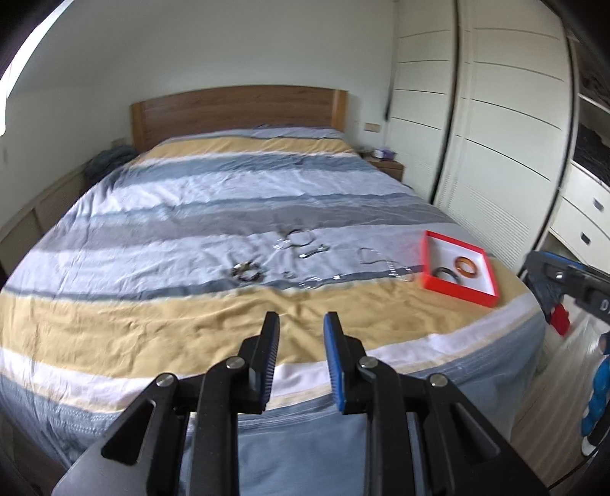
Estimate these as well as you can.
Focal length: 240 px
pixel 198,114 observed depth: 149.9 centimeters
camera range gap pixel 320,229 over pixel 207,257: 12.9 centimeters
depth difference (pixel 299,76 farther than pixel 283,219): 88.6 centimeters
